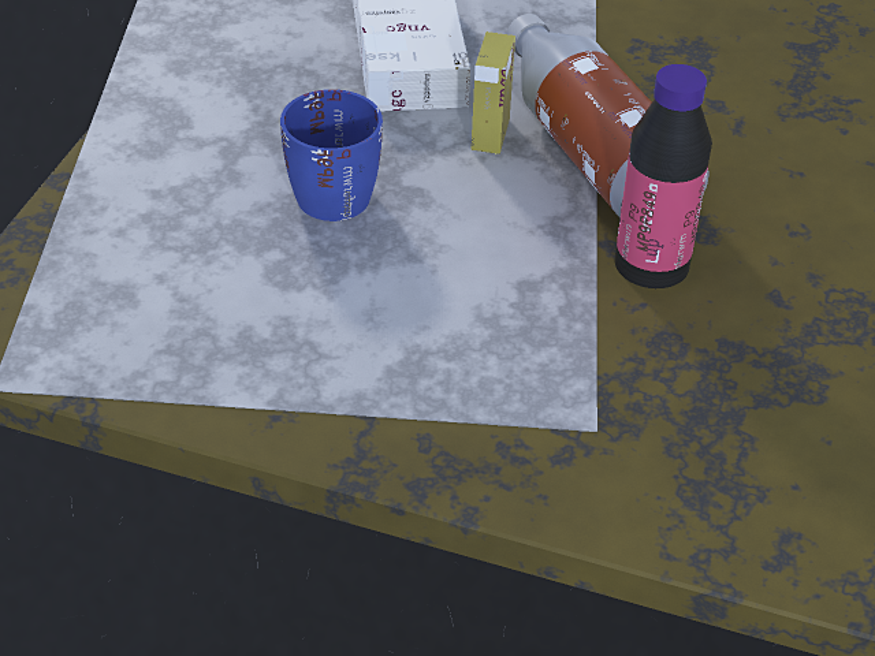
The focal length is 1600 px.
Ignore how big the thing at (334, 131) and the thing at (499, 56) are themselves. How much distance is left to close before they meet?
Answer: roughly 77 mm
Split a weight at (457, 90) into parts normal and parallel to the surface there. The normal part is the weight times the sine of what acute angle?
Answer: roughly 0 deg
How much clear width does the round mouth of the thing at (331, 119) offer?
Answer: roughly 61 mm
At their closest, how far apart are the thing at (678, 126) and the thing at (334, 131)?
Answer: roughly 163 mm
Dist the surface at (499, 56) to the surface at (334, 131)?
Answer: roughly 124 mm
